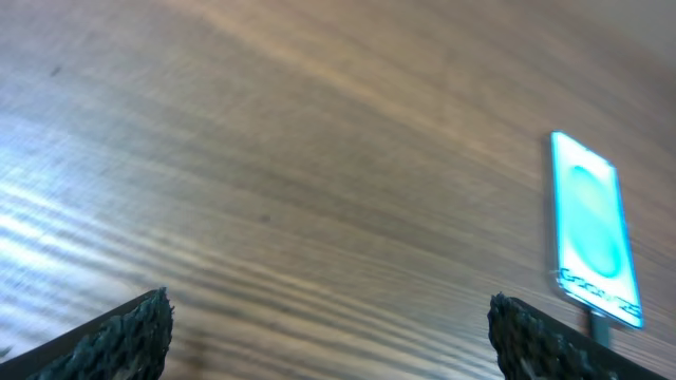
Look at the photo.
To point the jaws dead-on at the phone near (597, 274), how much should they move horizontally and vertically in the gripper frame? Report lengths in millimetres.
Go 168 millimetres to the right and 73 millimetres down.
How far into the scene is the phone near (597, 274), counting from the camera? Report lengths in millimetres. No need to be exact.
The camera is 220 millimetres from the phone.
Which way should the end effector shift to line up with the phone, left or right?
right
